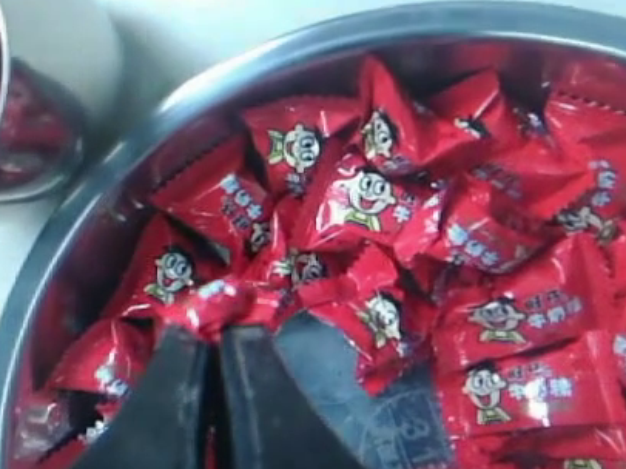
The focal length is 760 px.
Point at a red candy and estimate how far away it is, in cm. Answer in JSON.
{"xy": [537, 306], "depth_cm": 18.0}
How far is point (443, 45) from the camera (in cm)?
16.7
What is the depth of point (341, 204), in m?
0.190
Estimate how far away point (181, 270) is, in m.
0.201
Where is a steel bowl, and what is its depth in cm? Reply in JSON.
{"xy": [438, 42], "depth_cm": 16.6}
